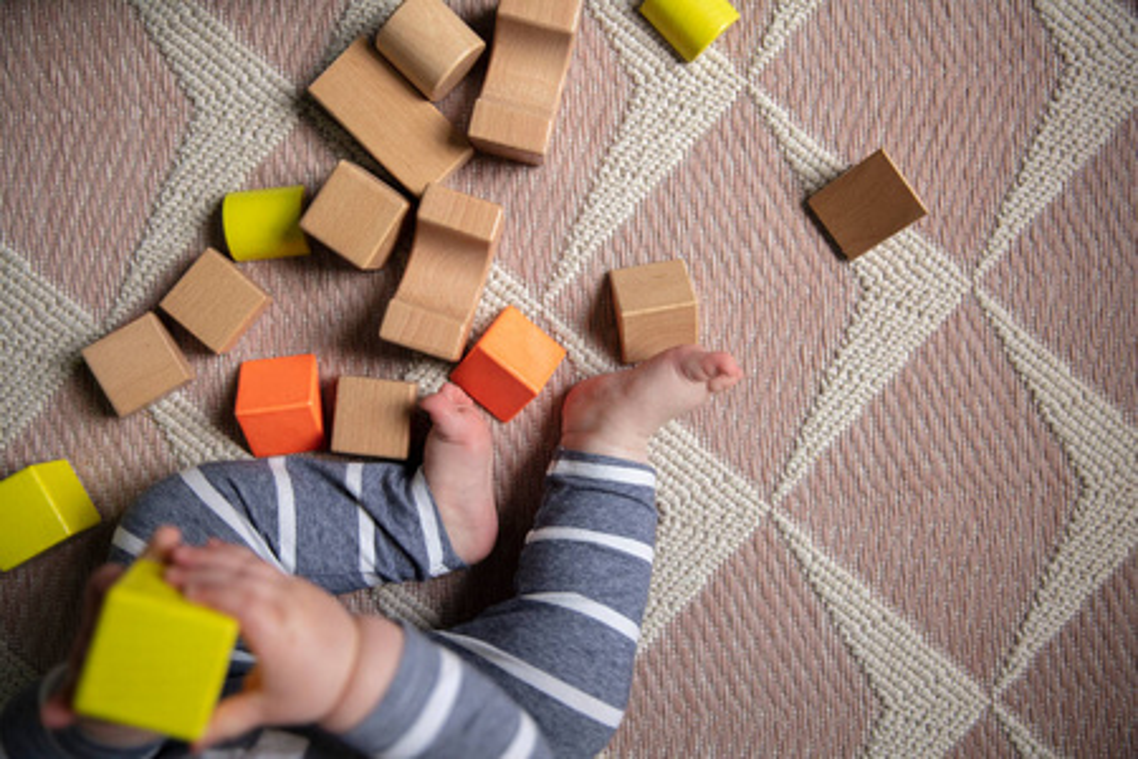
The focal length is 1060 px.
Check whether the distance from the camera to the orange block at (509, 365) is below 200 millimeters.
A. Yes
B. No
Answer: B
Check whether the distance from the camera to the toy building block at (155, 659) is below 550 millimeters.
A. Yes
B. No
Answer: A
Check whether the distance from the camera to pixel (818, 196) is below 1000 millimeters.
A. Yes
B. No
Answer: A
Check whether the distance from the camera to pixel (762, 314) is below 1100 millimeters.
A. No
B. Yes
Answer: B
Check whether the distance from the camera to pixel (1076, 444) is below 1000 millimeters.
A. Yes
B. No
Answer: A
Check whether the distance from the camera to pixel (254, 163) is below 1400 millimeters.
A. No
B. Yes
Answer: B
